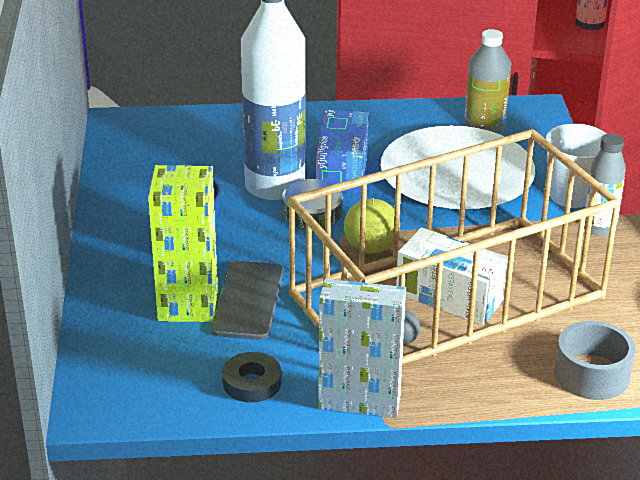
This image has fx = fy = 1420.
lens-to-box at 342,147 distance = 6.6 ft
depth reading for pixel 17,248 = 4.8 ft
further back: pixel 566,452 or pixel 253,276 = pixel 566,452
pixel 162,112 depth estimate = 7.3 ft
the box at 342,147 to pixel 253,276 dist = 0.9 ft
